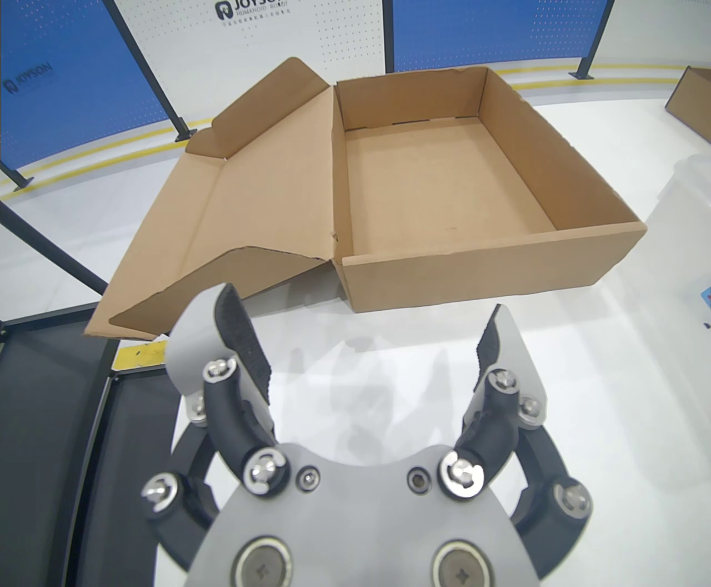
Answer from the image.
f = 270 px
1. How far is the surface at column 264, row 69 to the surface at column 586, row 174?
Best guess: 1.836 m.
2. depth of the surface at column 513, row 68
The surface at column 513, row 68 sits about 1.647 m away.
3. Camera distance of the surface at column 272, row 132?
It's roughly 0.361 m from the lens.
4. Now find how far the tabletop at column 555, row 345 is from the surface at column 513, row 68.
Just about 2.309 m.
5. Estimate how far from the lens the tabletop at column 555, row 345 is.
It's roughly 0.197 m from the lens.
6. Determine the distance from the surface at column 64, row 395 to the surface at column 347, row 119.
Somewhere around 0.593 m.
